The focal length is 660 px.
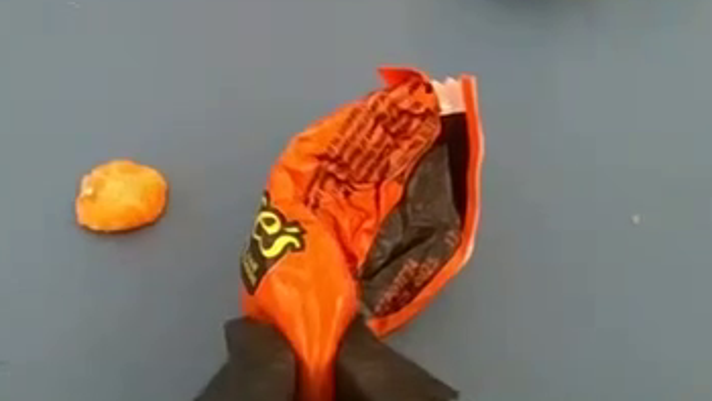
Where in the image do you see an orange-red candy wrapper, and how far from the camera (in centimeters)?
[371, 206], 10.8 centimeters

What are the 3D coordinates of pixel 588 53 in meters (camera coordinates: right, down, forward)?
(0.055, -0.035, 0.174)

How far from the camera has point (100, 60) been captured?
0.450 feet

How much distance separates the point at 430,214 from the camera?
11.5 centimetres

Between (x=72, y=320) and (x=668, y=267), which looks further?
(x=668, y=267)

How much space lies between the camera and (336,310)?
9.4cm

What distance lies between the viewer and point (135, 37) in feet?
0.472

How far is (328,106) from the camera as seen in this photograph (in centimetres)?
14.3

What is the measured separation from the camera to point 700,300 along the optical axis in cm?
13.2

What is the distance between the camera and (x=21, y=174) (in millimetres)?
115

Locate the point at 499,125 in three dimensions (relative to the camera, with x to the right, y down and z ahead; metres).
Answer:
(0.030, -0.016, 0.151)

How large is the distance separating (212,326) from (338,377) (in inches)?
1.14

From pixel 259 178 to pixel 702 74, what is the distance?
4.58 inches

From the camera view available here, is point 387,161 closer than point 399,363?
No

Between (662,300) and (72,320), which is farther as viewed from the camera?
(662,300)

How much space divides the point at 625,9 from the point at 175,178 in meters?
0.131

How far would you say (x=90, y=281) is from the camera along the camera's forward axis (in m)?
0.105

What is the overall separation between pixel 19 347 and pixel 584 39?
0.149 meters
